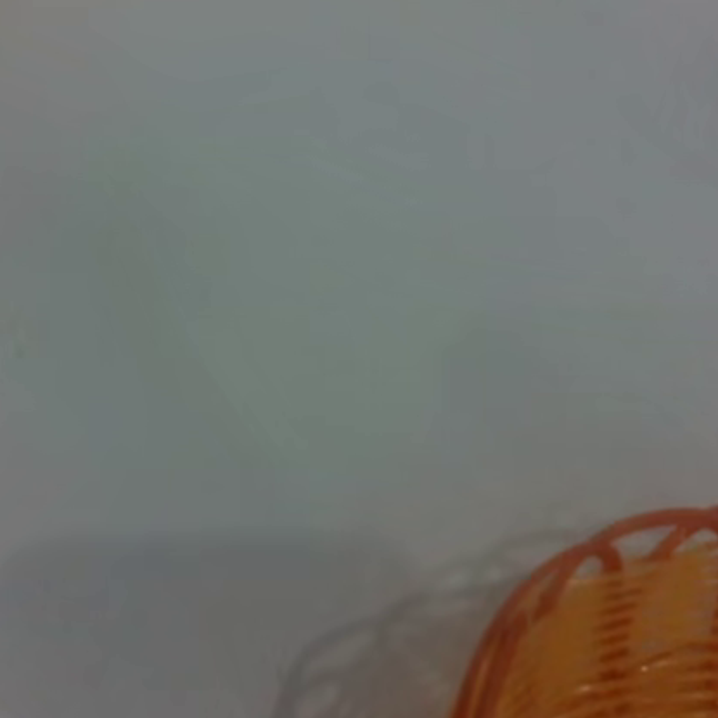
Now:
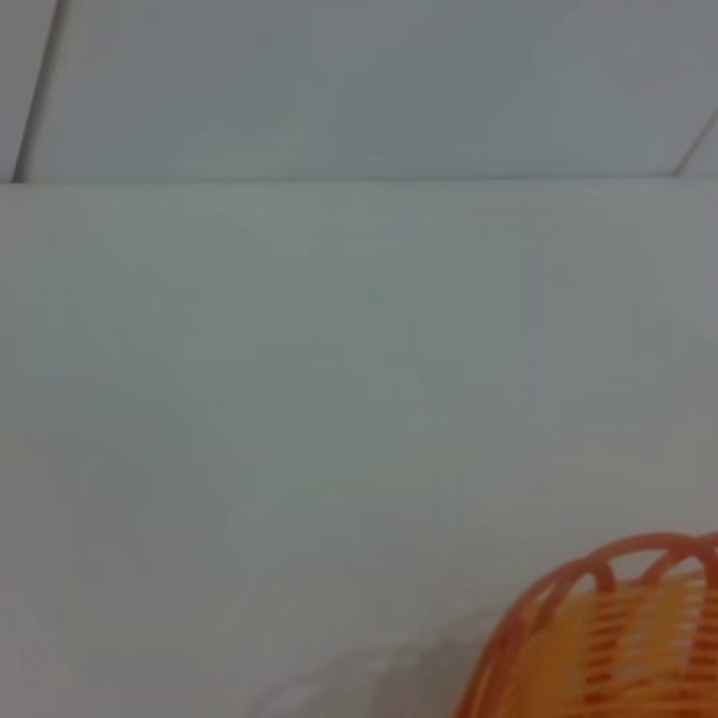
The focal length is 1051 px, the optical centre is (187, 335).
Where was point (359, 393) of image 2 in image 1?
[360, 115]
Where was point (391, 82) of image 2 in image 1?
out of view
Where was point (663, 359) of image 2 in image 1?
[659, 48]
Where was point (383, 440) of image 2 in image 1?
[385, 156]
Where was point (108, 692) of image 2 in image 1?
[154, 396]
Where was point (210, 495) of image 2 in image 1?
[226, 224]
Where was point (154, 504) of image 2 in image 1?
[176, 236]
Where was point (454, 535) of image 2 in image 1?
[456, 236]
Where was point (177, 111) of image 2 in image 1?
out of view
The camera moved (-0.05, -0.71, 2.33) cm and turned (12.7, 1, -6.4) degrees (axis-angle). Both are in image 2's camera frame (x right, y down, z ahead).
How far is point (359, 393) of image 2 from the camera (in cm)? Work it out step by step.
In image 1: (360, 115)
Lens distortion: small
With the camera's turn undone = (360, 115) rotated by (-12.7, -1, 6.4) degrees = (348, 370)
Shift in y = 370 - 393 = -23 px
Pixels from centre = 370 - 335 = 35 px
Depth = (focal length * move down - pixels from centre * move ahead) / shift = (1051 * (-0.71) - 35 * 2.33) / (-23) = (-746.21 - 81.55) / (-23) = -827.76 / (-23) = 36.0 cm
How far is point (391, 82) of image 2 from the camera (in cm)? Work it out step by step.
In image 1: out of view, so can't triangulate
Depth ≈ 42.5 cm
